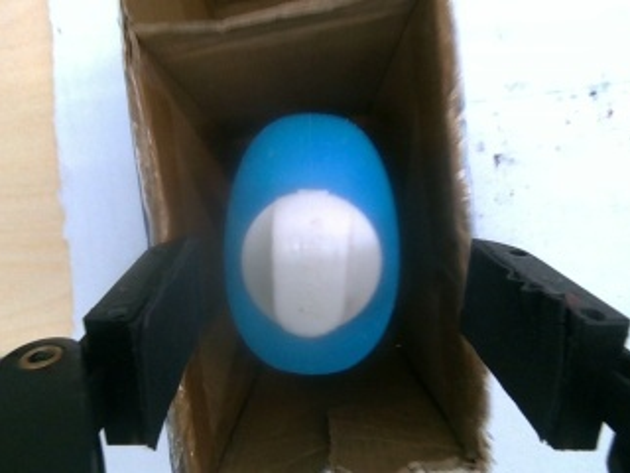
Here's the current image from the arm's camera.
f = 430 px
The blue bottle at 312,243 — depth?
A: 5.5 cm
B: 9.2 cm
B: 9.2 cm
Can you tell how far pixel 262,286 is from the camera?
A: 15.5 cm
B: 42.9 cm
C: 25.8 cm
D: 9.4 cm
D: 9.4 cm
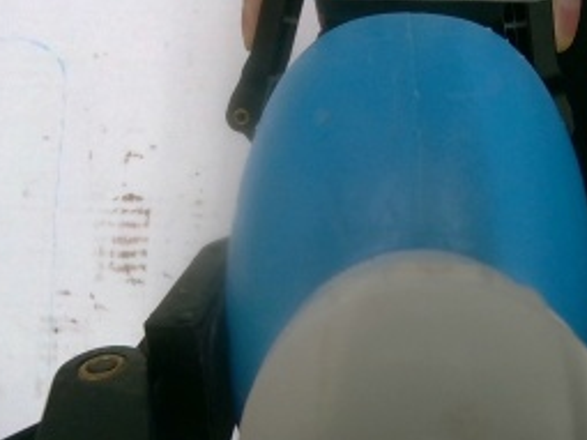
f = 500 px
Pixel 380,272 — depth?
A: 17.4 cm
B: 10.2 cm
C: 6.0 cm
C: 6.0 cm
Can you tell how far the white cap at 429,385 is from the camera?
A: 2.0 cm
B: 1.2 cm
C: 5.3 cm
D: 3.3 cm
C: 5.3 cm
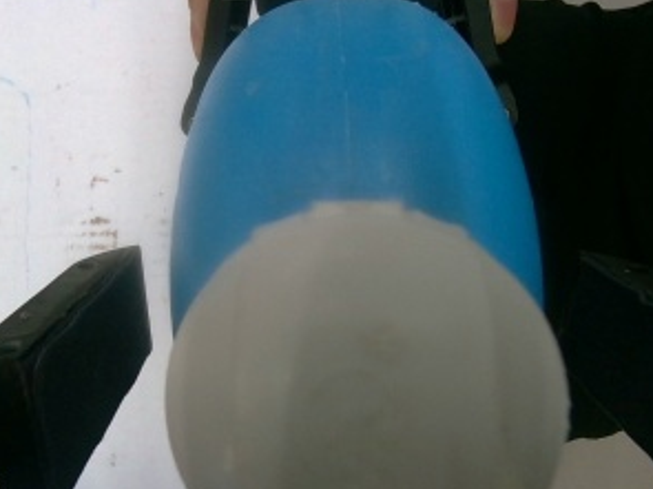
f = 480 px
Pixel 481,51 — depth?
A: 6.6 cm
B: 4.5 cm
C: 9.7 cm
D: 14.2 cm
D: 14.2 cm
Can you tell how far pixel 643,403 is from the camera?
A: 7.7 cm
B: 5.0 cm
C: 11.7 cm
A: 7.7 cm
